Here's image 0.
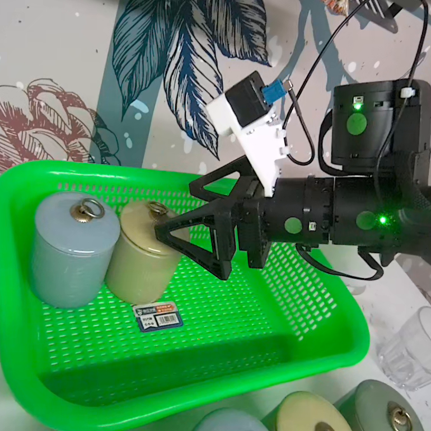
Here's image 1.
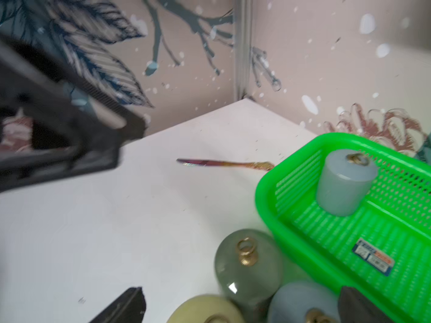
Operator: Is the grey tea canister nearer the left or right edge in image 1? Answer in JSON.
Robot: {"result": "right"}
